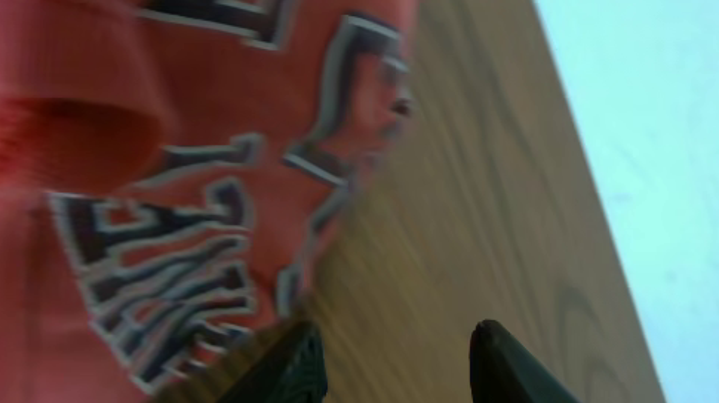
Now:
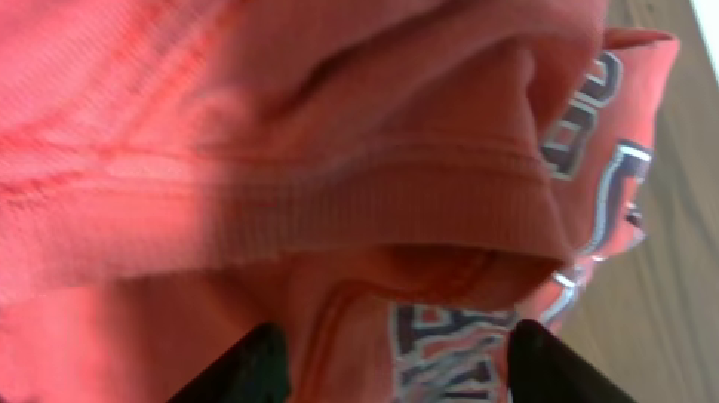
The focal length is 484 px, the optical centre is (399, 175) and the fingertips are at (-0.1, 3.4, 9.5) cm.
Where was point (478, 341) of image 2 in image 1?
[211, 245]
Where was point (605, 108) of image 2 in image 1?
out of view
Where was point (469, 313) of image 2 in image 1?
[183, 211]
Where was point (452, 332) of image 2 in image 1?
[165, 235]
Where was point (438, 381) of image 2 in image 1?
[167, 293]
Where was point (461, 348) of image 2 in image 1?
[185, 253]
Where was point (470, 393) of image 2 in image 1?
[224, 303]
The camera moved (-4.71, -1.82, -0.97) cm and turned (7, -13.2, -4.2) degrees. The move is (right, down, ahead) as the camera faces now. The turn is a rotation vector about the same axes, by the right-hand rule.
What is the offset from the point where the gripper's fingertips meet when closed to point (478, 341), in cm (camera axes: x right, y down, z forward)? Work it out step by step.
Same point in image 1: (211, 245)
Lens distortion: small
With the camera's turn undone = (211, 245) rotated by (-7, 13.2, 4.2) degrees = (322, 291)
Parallax in x = 322 - 478 = -156 px
Pixels from centre = 322 - 399 = -77 px
Depth = (focal length · move right - pixels from centre · move ahead) / parallax = (484 · (-4.71) - (-77) · (-0.97)) / (-156) = (-2279.64 - 74.69) / (-156) = -2354.33 / (-156) = 15.1 cm
Right of the camera = (x - centre x) · depth / focal length = (478 - 399) · 15.1 / 484 = 2.5 cm
Down from the camera = (y - centre y) · depth / focal length = (341 - 175) · 15.1 / 484 = 5.2 cm
Offset = (right, down, depth) - fingertips = (2.5, 5.2, 15.1) - (-0.1, 3.4, 9.5) = (2.6, 1.8, 5.6) cm
Between the fingers? no
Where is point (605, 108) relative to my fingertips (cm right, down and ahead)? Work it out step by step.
Same point in image 1: out of view, so can't triangulate
Depth by eye ≈ 13.6 cm
Right of the camera = (x - centre x) · depth / focal length = (605 - 399) · 13.6 / 484 = 5.8 cm
Down from the camera = (y - centre y) · depth / focal length = (108 - 175) · 13.6 / 484 = -1.9 cm
Offset = (right, down, depth) - fingertips = (5.8, -1.9, 13.6) - (-0.1, 3.4, 9.5) = (5.9, -5.3, 4.1) cm
Between the fingers? no
